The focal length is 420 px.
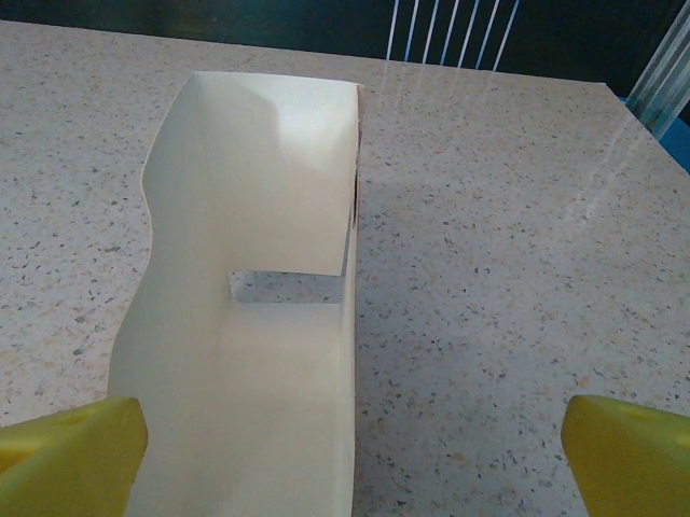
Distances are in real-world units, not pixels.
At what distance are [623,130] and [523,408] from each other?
31.1 centimetres

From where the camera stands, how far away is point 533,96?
0.400 m

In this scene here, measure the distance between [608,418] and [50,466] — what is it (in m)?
0.097

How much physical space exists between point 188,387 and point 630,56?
1.647ft

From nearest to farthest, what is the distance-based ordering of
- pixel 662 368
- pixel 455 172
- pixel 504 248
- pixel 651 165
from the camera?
pixel 662 368 < pixel 504 248 < pixel 455 172 < pixel 651 165

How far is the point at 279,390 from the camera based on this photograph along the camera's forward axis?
6.87 inches

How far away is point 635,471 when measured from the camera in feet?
0.234

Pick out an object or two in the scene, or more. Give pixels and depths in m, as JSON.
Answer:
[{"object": "open cream paper box", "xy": [248, 409], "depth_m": 0.168}]

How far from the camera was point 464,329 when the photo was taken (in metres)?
0.208

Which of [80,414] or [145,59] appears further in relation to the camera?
[145,59]

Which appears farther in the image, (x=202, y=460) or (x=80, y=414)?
(x=202, y=460)

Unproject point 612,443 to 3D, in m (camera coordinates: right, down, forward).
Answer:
(0.049, 0.033, 0.077)

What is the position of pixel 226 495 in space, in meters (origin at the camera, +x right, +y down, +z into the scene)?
(-0.042, 0.081, 0.146)

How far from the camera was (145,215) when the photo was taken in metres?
0.239

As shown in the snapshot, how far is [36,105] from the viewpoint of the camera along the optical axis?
30.4 centimetres

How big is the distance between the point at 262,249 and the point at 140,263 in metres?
0.080

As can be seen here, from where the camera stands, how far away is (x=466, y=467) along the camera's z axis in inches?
6.41

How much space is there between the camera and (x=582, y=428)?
0.284 ft
